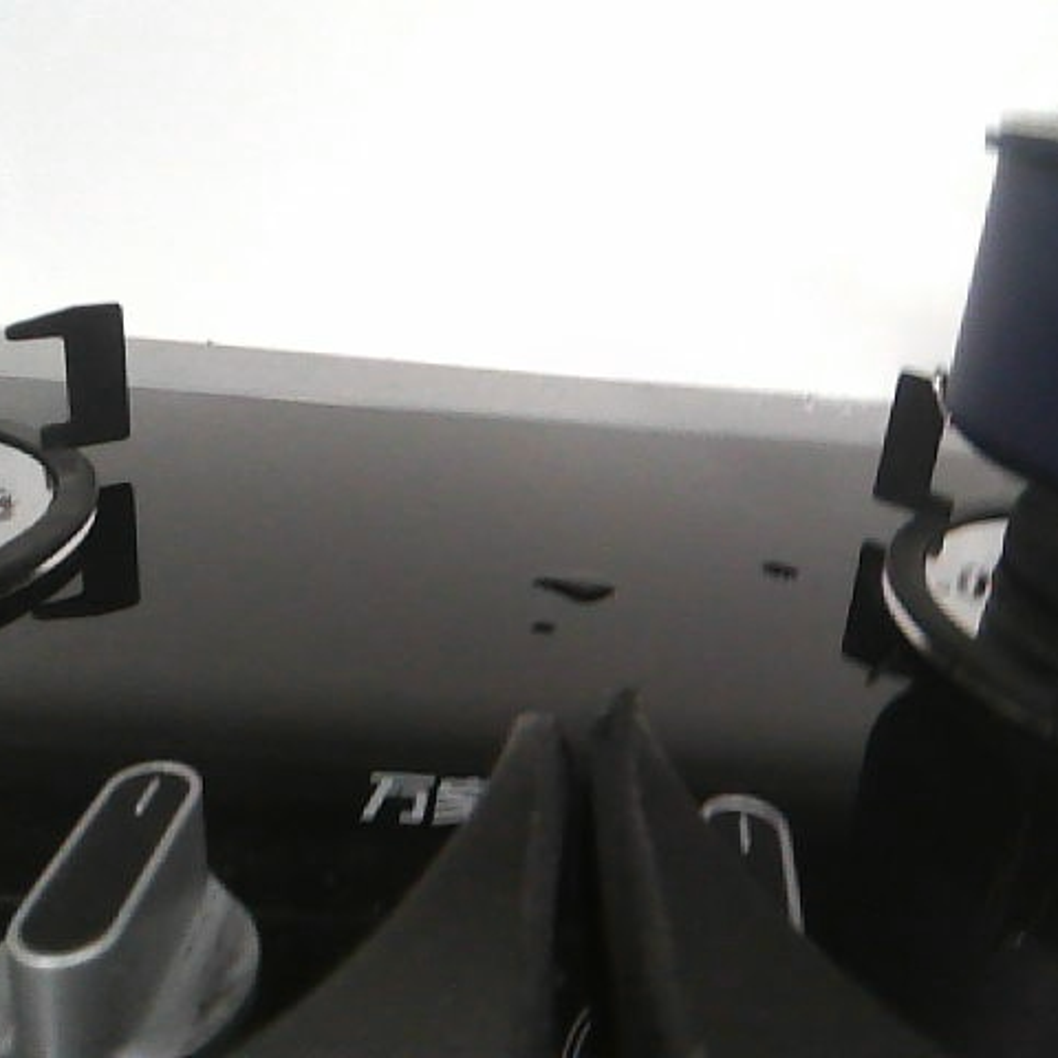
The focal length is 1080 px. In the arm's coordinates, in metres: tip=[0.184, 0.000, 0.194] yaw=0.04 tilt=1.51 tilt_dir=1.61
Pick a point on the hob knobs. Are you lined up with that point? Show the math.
Hob knobs: at (120, 882)
Going straight down, the gripper lands: below the image
Gap right in the image ~ -0.064 m
Gap up in the image ~ 0.031 m
Image right, in the arm's axes = (cos(yaw), sin(yaw)) = (cos(0.04), sin(0.04)) = (0.999, 0.040)
Image up, in the arm's axes = (-sin(yaw), cos(yaw)) = (-0.040, 0.999)
Move = gap right * image right + gap up * image up = -0.064 * (0.999, 0.040) + 0.031 * (-0.040, 0.999) = (-0.065, 0.028) m
Target = tip + move = (0.184, 0.000) + (-0.065, 0.028) = (0.119, 0.028) m
Length of the move = sqrt((-0.065)**2 + 0.028**2) = 0.071 m
Lined up (within 0.02 m)? 0.071 >= 0.02, so no
